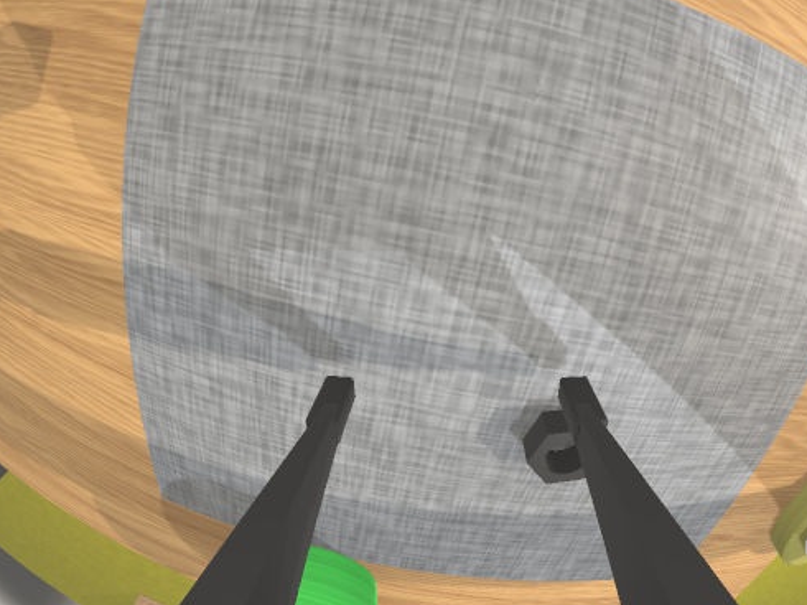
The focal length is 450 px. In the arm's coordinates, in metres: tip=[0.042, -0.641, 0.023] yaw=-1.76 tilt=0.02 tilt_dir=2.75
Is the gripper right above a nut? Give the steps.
Nut: pixel (557, 460)
Where the gripper would land: (456, 371)
Offset right in the picture ≈ 0.038 m
Offset up in the picture ≈ -0.039 m
Picture right, in the arm's axes = (cos(yaw), sin(yaw)) = (cos(-1.76), sin(-1.76)) = (-0.188, -0.982)
Picture up, in the arm's axes = (-sin(yaw), cos(yaw)) = (0.982, -0.188)
Move = offset right * picture right + offset up * picture up = 0.038 * (-0.188, -0.982) + (-0.039) * (0.982, -0.188) = (-0.045, -0.030) m
Target = tip + move = (0.042, -0.641) + (-0.045, -0.030) = (-0.003, -0.671) m
Distance to move = sqrt((-0.045)^2 + (-0.030)^2) = 0.054 m
Lined up (within 0.02 m)? 0.054 >= 0.02, so no
